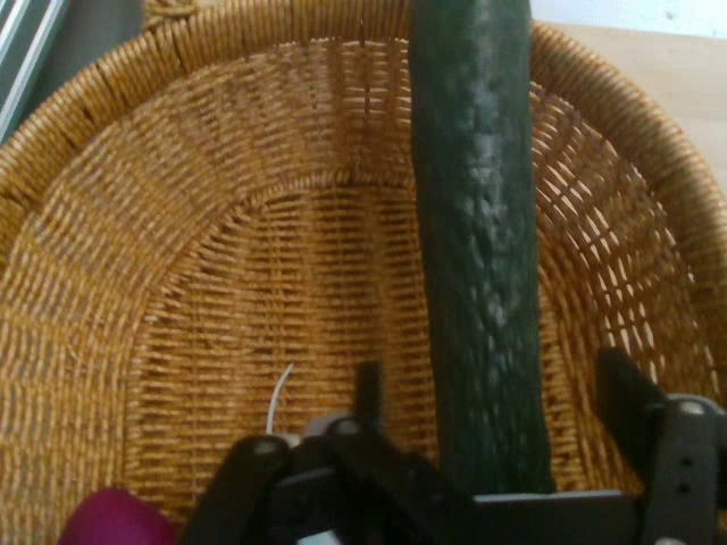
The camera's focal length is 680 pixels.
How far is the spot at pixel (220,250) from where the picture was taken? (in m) Roughly 0.291m
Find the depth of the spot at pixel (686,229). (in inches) Roughly 9.0in
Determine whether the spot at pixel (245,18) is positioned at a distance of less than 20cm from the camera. No
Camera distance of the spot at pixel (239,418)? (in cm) Roughly 26.6cm
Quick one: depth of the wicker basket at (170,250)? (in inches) Roughly 11.3in
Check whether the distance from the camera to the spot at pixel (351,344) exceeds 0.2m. Yes
